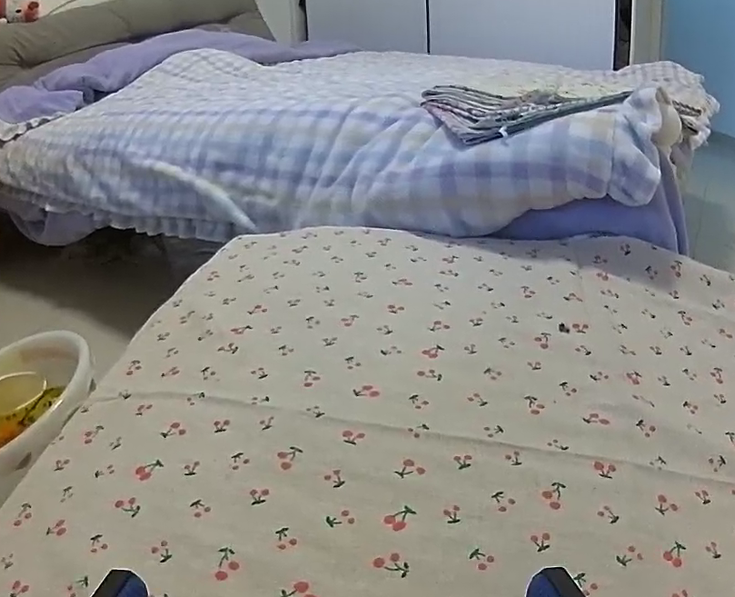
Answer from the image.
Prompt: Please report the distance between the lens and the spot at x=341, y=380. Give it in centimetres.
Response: approx. 37.9 centimetres

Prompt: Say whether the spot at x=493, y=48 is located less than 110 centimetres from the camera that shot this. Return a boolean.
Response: false

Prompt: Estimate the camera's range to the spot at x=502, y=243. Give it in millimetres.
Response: approx. 577 millimetres

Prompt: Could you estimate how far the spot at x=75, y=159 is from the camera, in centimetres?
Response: approx. 103.8 centimetres

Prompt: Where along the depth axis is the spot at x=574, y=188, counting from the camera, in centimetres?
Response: approx. 51.9 centimetres

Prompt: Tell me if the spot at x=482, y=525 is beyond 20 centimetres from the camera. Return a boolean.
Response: true

